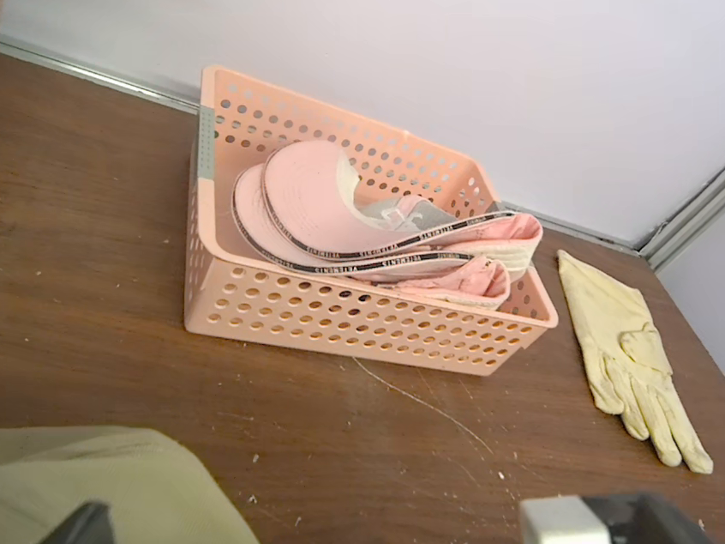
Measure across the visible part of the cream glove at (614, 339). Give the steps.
Physical size ≈ 24.2 cm
Edges: (582, 262), (667, 464)
Apparent size = √((667 - 582)² + (464 - 262)²) = 219 px
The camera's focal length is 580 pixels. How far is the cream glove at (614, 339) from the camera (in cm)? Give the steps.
Distance = focal length · physical size / apparent size = 580 · 24.2 / 219 = 64.1 cm
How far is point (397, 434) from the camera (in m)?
0.417
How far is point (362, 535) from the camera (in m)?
0.353
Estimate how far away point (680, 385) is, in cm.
66.9
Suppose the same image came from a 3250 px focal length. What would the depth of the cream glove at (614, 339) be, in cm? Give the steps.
Distance = focal length · physical size / apparent size = 3250 · 24.2 / 219 = 359.1 cm
